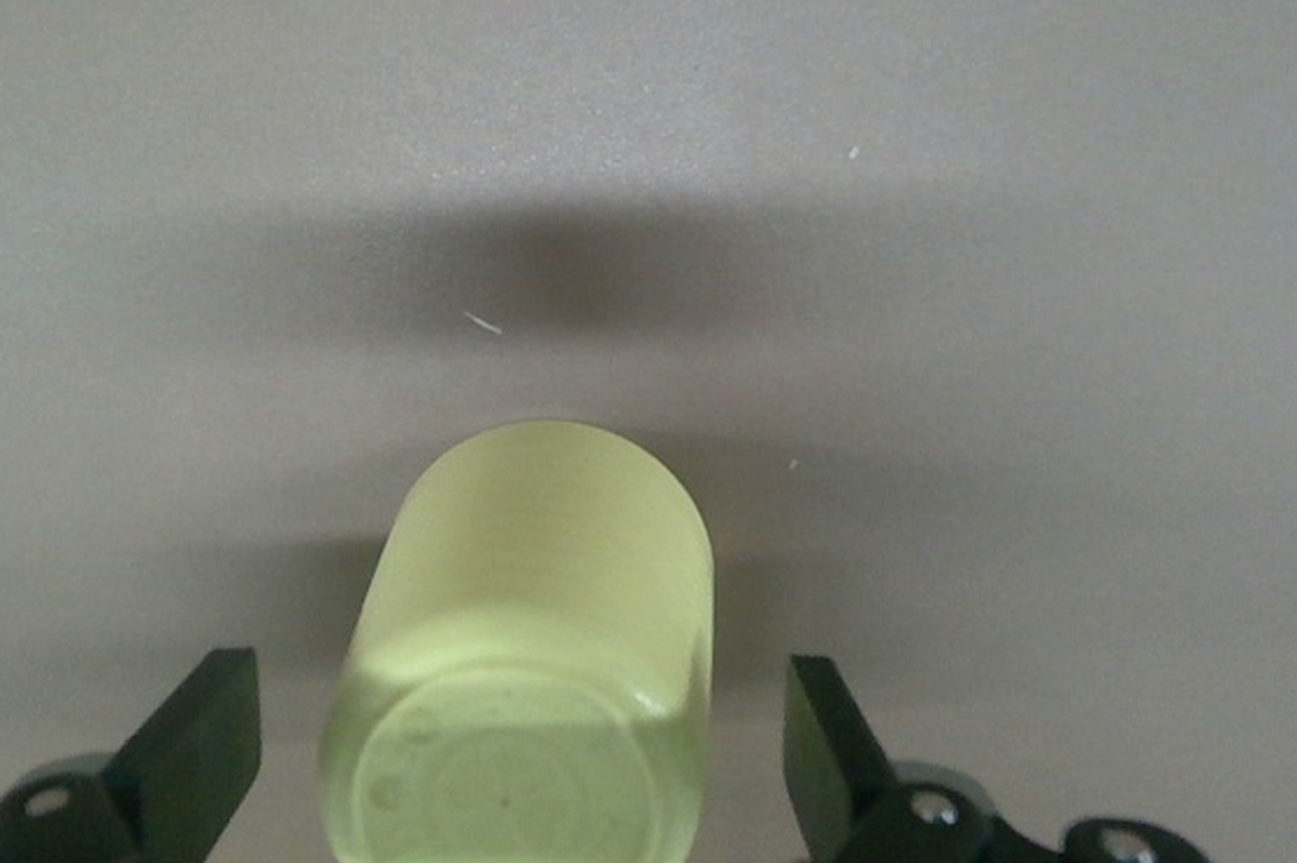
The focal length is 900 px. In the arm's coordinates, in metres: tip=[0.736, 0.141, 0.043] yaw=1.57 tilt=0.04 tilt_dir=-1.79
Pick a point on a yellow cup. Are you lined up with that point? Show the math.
Yellow cup: at (516, 741)
Going straight down, the gripper lands at: (531, 676)
Gap right in the picture ~ 0.002 m
Gap up in the picture ~ 0.012 m (as if seen from straight overhead; perspective puts the point's pixel below the landing spot)
Picture right, in the arm's axes = (cos(yaw), sin(yaw)) = (cos(1.57), sin(1.57)) = (0.001, 1.000)
Picture up, in the arm's axes = (-sin(yaw), cos(yaw)) = (-1.000, 0.001)
Move = gap right * picture right + gap up * picture up = 0.002 * (0.001, 1.000) + 0.012 * (-1.000, 0.001) = (-0.012, 0.002) m
New position = tip + move = (0.736, 0.141) + (-0.012, 0.002) = (0.724, 0.143) m
Distance to move = sqrt((-0.012)**2 + 0.002**2) = 0.012 m
Lined up (within 0.02 m)? 0.012 < 0.02, so yes
